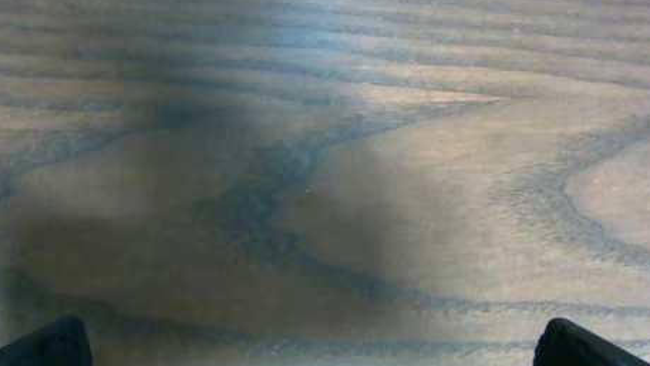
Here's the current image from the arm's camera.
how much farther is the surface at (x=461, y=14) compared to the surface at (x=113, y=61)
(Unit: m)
0.036 meters

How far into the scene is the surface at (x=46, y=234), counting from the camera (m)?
0.128 meters

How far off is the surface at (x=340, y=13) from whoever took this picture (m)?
0.165 meters

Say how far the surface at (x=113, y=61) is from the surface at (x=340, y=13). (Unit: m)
0.079 meters

